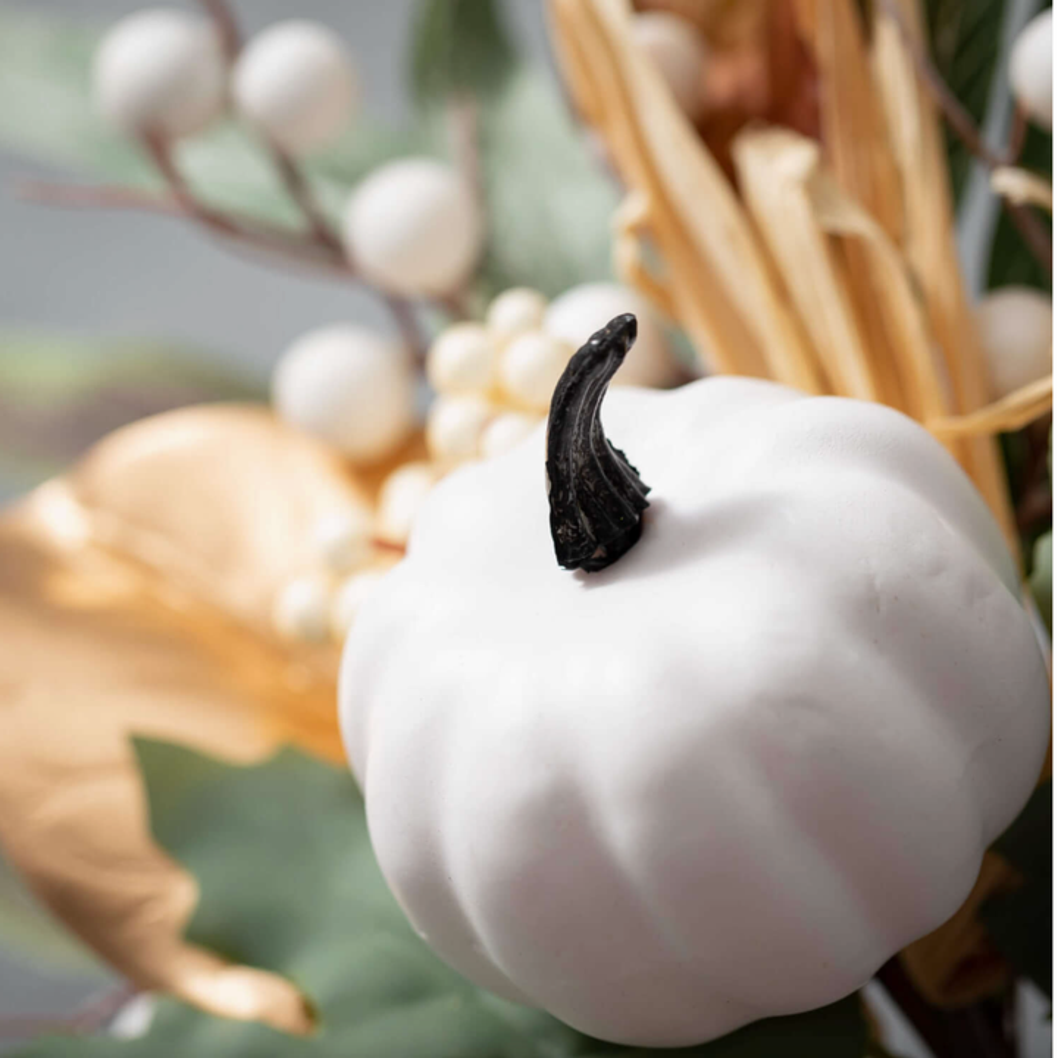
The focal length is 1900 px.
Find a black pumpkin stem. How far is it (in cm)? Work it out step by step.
Position in the image: (591, 460)
Opposite edges: (591, 572), (597, 331)
Span in pixels = sqrt((597 - 591)**2 + (572 - 331)**2) = 241 px
Real span ~ 2.4 cm
Distance = focal length * real span / span in pixels = 1900 * 2.4 / 241 = 18.9 cm
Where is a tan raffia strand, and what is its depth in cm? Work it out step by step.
Position in the image: (804, 253)
Opposite edges: (760, 132), (860, 397)
Span in pixels = sqrt((860 - 760)**2 + (397 - 132)**2) = 283 px
Real span ~ 3.5 cm
Distance = focal length * real span / span in pixels = 1900 * 3.5 / 283 = 23.5 cm
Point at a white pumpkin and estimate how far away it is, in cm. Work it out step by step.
Position in the image: (700, 717)
Opposite edges: (382, 870), (1011, 565)
Span in pixels = sqrt((1011 - 382)**2 + (870 - 565)**2) = 699 px
Real span ~ 6.8 cm
Distance = focal length * real span / span in pixels = 1900 * 6.8 / 699 = 18.5 cm
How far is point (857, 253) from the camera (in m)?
0.241
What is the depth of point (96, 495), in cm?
29.2
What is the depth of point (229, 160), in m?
0.340
